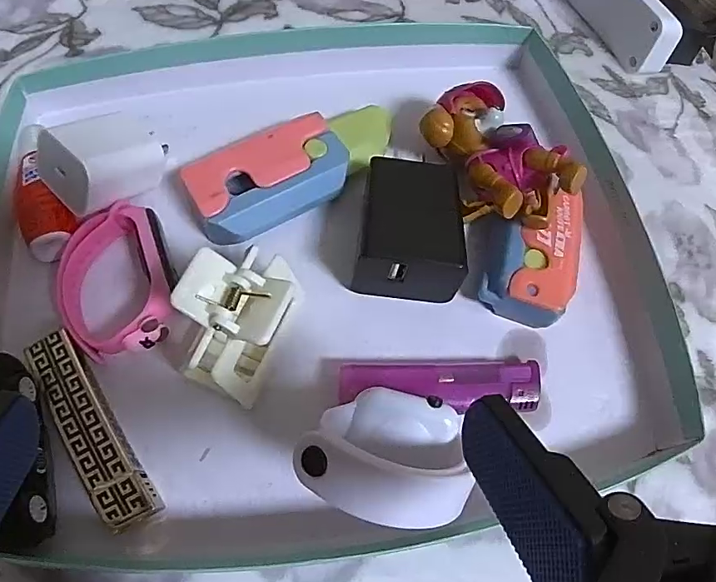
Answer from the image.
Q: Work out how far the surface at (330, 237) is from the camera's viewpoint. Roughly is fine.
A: 9 in.
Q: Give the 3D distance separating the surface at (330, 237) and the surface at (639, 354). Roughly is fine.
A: 6 in.
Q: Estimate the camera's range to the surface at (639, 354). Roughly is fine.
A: 8 in.
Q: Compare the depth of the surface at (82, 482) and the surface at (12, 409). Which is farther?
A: The surface at (82, 482).
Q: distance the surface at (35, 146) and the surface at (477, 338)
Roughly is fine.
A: 9 in.
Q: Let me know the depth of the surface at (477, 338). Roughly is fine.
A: 8 in.
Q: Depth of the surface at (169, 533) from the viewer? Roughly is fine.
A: 6 in.
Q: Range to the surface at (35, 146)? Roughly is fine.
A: 8 in.
